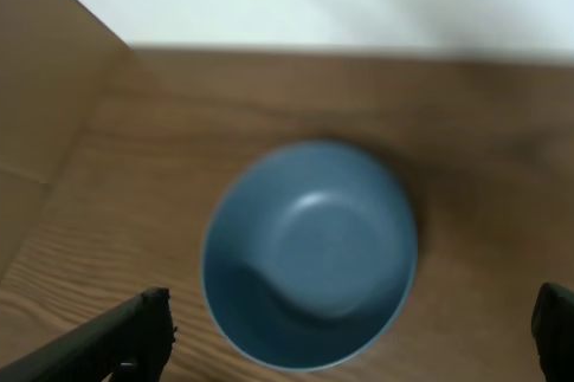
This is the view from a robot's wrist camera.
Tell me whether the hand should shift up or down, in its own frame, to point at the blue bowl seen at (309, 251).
down

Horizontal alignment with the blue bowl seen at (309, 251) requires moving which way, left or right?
left

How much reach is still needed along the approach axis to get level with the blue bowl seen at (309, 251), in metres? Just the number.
0.207

